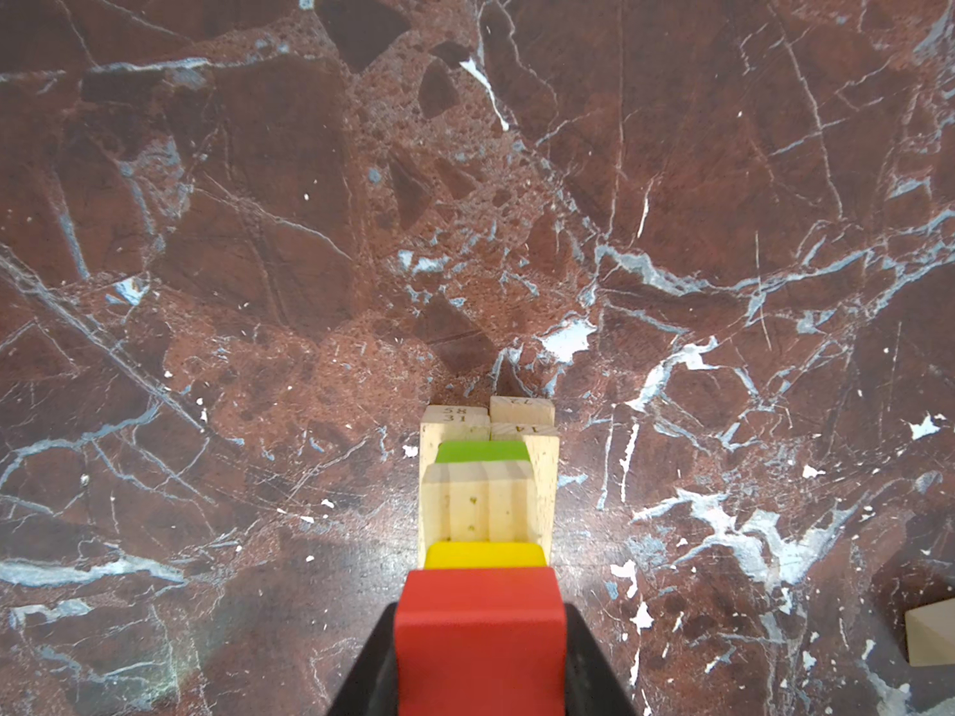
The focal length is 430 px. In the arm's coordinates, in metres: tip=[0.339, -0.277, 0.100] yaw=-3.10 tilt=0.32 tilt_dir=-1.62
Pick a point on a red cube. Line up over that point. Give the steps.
Red cube: pixel (481, 622)
Where the gripper would land: (484, 634)
Gap right in the image ≈ -0.001 m
Gap up in the image ≈ 0.015 m
Image right, in the arm's axes = (cos(yaw), sin(yaw)) = (cos(-3.10), sin(-3.10)) = (-0.999, -0.042)
Image up, in the arm's axes = (-sin(yaw), cos(yaw)) = (0.042, -0.999)
Move = gap right × image right + gap up × image up = -0.001 × (-0.999, -0.042) + 0.015 × (0.042, -0.999) = (0.002, -0.015) m
Goal = tip + move = (0.339, -0.277) + (0.002, -0.015) = (0.341, -0.292) m
Length of the move = √(0.002² + (-0.015)²) = 0.015 m
Already lined up (within 0.02 m)? 0.015 < 0.02, so yes
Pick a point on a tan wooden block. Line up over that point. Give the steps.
Tan wooden block: pixel (519, 411)
Where the gripper would land: (484, 634)
Gap right in the image ≈ 0.015 m
Gap up in the image ≈ 0.030 m
Image right, in the arm's axes = (cos(yaw), sin(yaw)) = (cos(-3.10), sin(-3.10)) = (-0.999, -0.042)
Image up, in the arm's axes = (-sin(yaw), cos(yaw)) = (0.042, -0.999)
Move = gap right × image right + gap up × image up = 0.015 × (-0.999, -0.042) + 0.030 × (0.042, -0.999) = (-0.014, -0.031) m
Goal = tip + move = (0.339, -0.277) + (-0.014, -0.031) = (0.325, -0.308) m
Length of the move = √((-0.014)² + (-0.031)²) = 0.034 m
Already lined up (within 0.02 m)? 0.034 ≥ 0.02, so no
